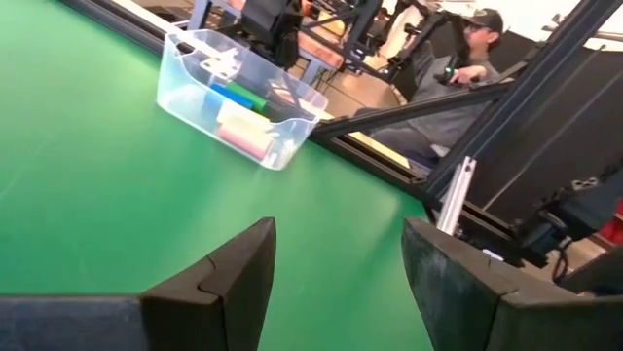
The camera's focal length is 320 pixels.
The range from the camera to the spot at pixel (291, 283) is 10.5 inches.
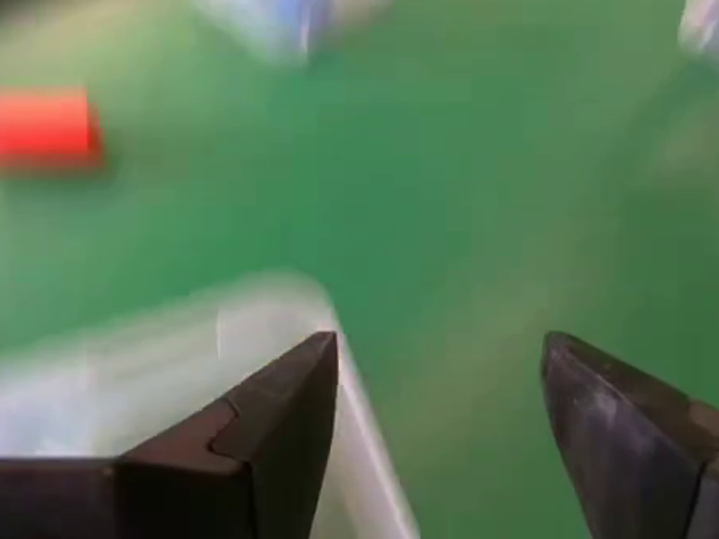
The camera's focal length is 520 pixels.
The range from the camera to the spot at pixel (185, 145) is 12.7 inches.
